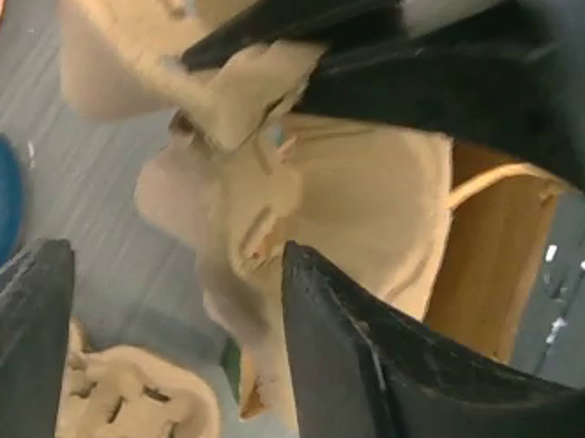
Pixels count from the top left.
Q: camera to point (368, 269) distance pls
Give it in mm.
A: Close to 218 mm.
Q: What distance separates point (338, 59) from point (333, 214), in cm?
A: Somewhere around 9.1 cm.
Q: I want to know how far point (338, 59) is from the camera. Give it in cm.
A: Maybe 13.9 cm.
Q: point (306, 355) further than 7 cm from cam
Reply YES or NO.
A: YES
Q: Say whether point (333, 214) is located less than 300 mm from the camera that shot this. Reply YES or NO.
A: YES
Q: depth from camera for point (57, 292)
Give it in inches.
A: Approximately 4.9 in.
